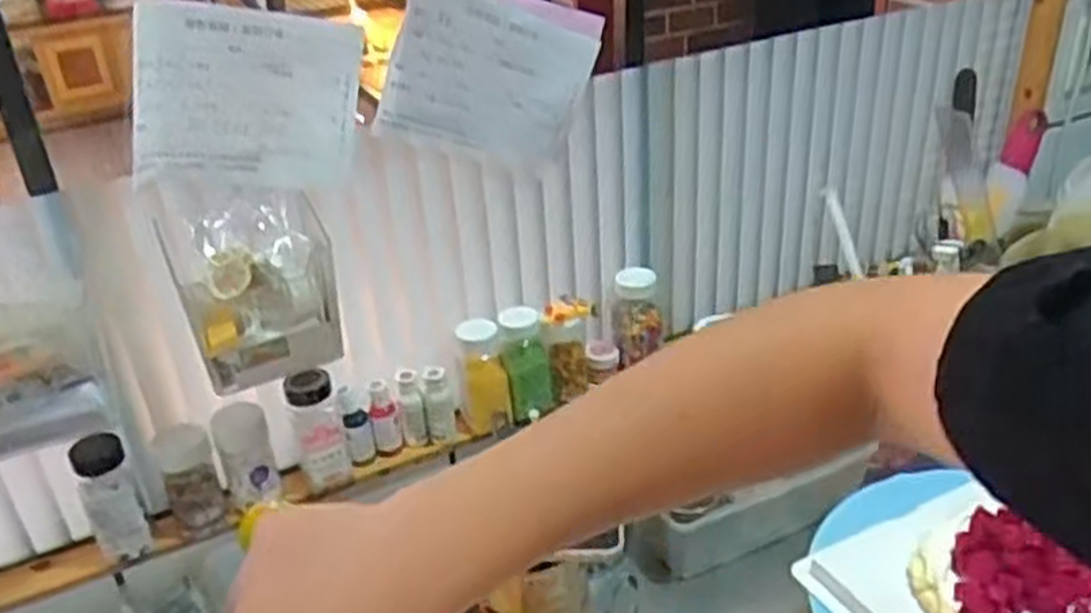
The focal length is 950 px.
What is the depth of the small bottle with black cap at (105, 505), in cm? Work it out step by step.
Edges: (89, 434), (130, 560)
Real size ≈ 10.5 cm
Size in the image = √((130 − 89)² + (560 − 434)²) = 133 px
Depth = focal length × real size / size in the image = 950 × 10.5 / 133 = 75.0 cm
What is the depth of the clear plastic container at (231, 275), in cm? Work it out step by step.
Edges: (192, 180), (259, 385)
Real size ≈ 16.5 cm
Size in the image = √((259 − 192)² + (385 − 180)²) = 216 px
Depth = focal length × real size / size in the image = 950 × 16.5 / 216 = 72.6 cm
